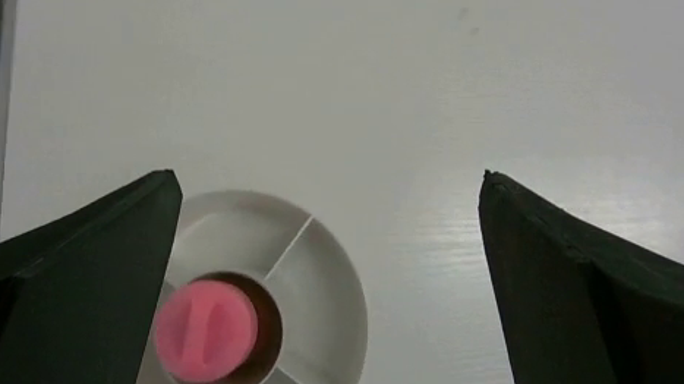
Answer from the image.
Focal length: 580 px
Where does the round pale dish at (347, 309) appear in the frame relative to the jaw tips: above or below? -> below
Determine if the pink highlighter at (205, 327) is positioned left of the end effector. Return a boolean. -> true
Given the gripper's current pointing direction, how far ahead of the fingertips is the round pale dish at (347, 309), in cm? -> 6.9
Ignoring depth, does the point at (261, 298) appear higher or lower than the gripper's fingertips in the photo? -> lower
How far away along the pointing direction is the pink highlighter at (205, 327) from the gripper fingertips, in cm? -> 0.6
